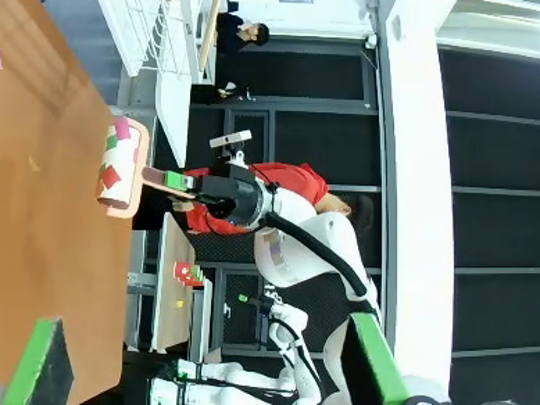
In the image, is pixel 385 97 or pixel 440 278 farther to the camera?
pixel 385 97

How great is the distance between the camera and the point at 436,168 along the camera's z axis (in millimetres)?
3357

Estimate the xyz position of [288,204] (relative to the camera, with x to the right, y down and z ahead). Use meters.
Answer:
(0.032, 0.004, 0.866)

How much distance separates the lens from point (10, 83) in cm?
53.9

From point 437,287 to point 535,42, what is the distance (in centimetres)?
215.9

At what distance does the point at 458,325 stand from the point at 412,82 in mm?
1722

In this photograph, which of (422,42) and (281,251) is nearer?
(281,251)

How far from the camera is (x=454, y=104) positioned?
3.560 m

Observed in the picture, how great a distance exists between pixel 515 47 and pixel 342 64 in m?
1.502

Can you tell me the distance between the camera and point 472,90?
141.42 inches

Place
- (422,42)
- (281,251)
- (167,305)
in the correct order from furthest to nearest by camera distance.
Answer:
(422,42) → (167,305) → (281,251)

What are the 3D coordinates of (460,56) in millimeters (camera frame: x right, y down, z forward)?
(1517, -1123, 3661)

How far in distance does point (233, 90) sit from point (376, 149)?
1.109 meters

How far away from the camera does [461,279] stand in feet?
10.742

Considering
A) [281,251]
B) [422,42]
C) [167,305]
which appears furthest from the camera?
[422,42]

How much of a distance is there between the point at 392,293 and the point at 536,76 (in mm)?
2159

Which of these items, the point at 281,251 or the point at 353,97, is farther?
the point at 353,97

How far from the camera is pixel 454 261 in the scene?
3299 millimetres

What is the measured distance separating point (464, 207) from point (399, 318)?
0.919 metres

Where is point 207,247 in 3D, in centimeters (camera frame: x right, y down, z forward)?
(-40.2, 29.4, 324.4)

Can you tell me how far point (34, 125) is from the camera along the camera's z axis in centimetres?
61.6

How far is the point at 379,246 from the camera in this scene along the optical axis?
3.424 metres

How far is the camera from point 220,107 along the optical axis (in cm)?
364.2
